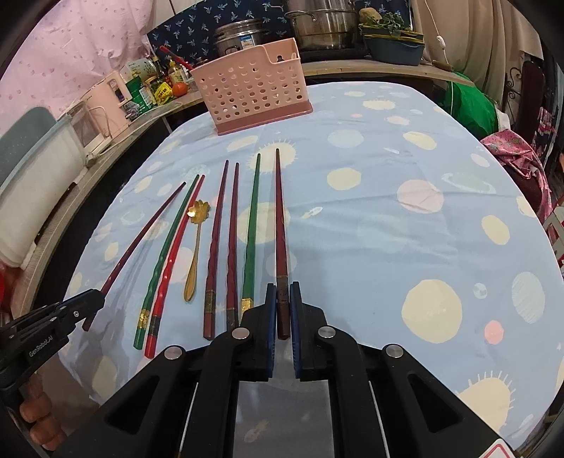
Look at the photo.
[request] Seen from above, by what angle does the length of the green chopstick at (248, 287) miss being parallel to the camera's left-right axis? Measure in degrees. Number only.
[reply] 87
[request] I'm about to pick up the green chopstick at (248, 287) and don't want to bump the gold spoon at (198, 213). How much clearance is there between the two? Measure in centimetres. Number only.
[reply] 4.5
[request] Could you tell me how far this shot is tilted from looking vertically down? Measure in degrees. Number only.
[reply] 42
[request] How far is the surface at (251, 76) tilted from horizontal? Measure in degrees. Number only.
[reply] 89
